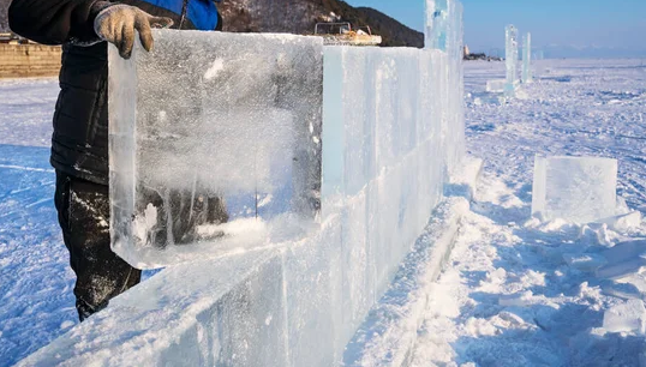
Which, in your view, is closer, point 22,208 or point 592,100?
point 22,208

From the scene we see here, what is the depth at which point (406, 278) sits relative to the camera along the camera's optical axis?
2.64 metres

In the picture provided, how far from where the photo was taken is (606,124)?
10334 millimetres

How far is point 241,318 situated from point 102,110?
67cm

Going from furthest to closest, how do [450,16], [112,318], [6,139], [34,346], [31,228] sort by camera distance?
[6,139] > [450,16] > [31,228] > [34,346] > [112,318]

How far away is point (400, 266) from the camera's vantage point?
9.22ft

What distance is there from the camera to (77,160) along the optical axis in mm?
1545

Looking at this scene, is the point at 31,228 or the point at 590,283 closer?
the point at 590,283

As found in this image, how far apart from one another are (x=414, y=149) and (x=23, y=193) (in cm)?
319

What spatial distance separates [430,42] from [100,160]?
3.42 meters

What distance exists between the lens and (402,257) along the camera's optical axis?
115 inches

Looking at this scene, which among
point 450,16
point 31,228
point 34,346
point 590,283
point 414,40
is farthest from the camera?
point 414,40

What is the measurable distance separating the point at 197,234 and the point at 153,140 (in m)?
0.21

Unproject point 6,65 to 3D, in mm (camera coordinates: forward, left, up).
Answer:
(22150, 11878, 4440)

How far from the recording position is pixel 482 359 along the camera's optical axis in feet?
7.48

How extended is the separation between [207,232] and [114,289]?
618 mm

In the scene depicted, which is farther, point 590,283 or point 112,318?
point 590,283

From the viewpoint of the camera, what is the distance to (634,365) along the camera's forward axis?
2.09m

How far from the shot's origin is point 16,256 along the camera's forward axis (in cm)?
321

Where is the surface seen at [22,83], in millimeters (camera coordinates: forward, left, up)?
(19821, 10099, 3366)

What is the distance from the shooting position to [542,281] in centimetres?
311

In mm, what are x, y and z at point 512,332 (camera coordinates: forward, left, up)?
(2513, -794, -628)

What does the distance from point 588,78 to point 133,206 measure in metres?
27.5
